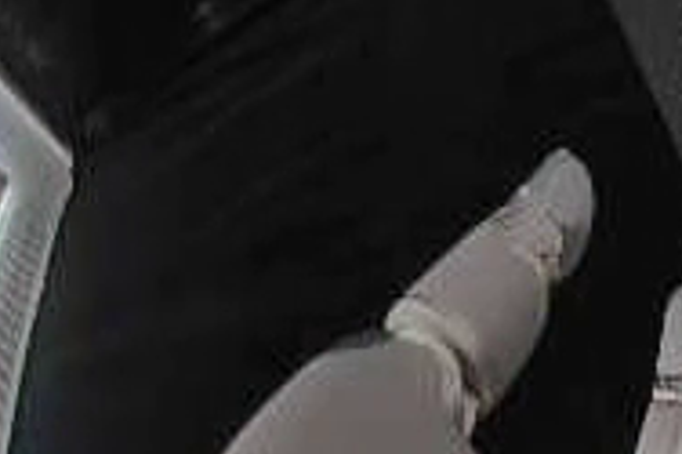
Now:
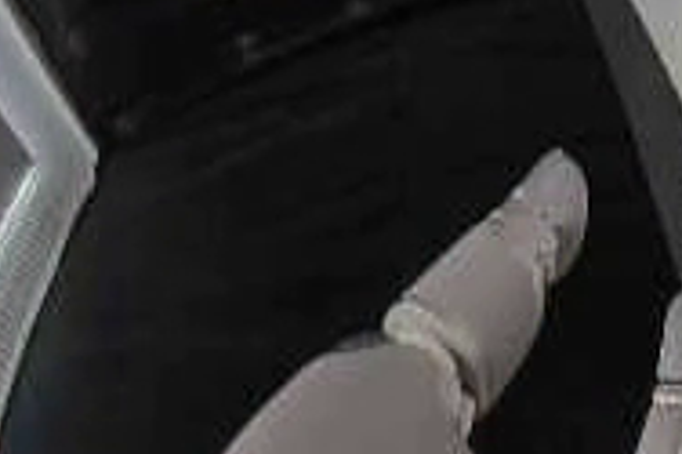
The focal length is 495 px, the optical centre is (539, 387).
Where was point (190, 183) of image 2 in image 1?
[167, 166]
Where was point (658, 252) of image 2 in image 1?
[658, 134]
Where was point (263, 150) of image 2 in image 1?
[236, 116]
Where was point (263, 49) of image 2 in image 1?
[225, 13]
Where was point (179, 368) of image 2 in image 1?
[177, 350]
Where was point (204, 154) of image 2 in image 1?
[179, 134]
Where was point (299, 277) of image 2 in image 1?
[287, 233]
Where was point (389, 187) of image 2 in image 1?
[369, 124]
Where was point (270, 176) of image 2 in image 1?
[246, 139]
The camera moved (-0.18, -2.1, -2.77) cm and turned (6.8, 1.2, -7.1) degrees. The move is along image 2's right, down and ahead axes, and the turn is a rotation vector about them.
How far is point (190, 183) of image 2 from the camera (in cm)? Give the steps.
Match in image 1: (167, 166)
Lens distortion: too large to triangulate
Depth by eye ≈ 121.8 cm
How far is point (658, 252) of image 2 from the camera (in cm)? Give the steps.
Match in image 1: (658, 134)
Lens distortion: too large to triangulate
Depth by eye ≈ 91.3 cm
